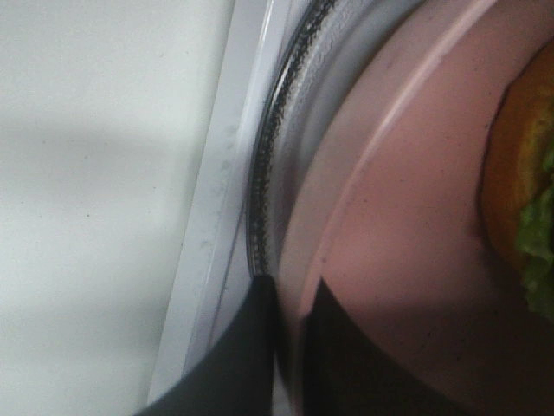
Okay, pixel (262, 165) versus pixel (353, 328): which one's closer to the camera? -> Closer: pixel (353, 328)
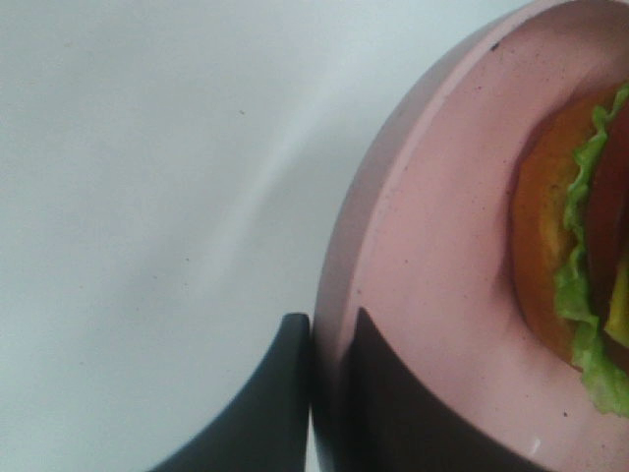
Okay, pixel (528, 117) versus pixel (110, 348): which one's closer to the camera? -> Closer: pixel (528, 117)
